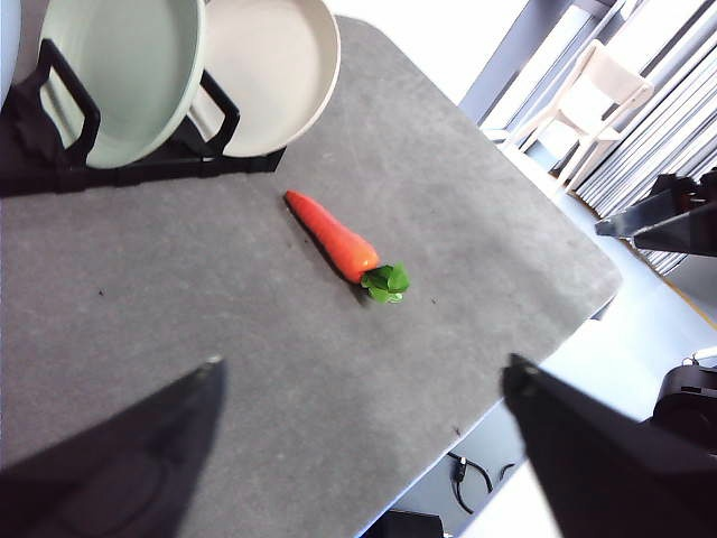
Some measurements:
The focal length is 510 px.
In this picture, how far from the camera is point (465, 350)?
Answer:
about 22.3 in
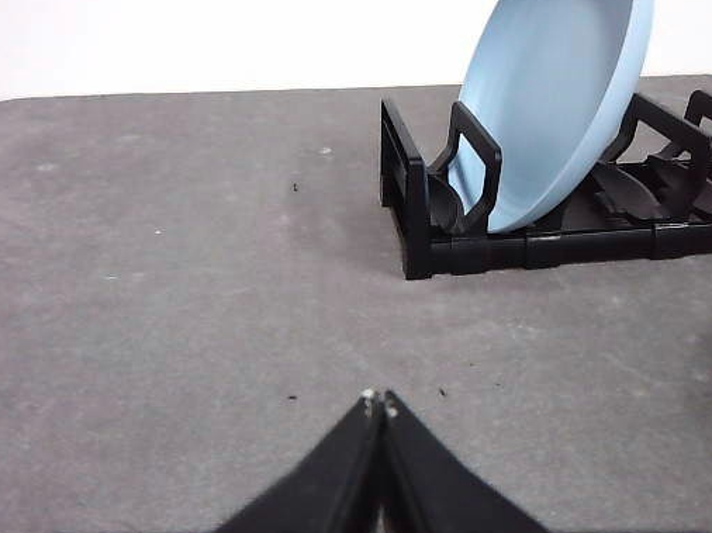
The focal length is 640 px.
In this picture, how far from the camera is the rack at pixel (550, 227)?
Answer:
about 15.7 in
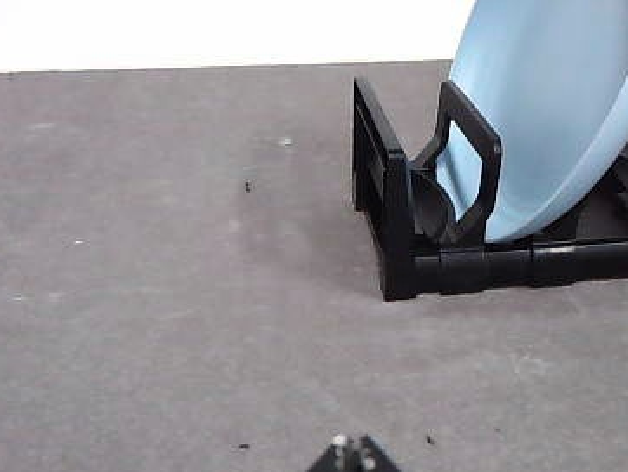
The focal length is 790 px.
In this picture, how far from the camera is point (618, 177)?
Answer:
about 18.5 in
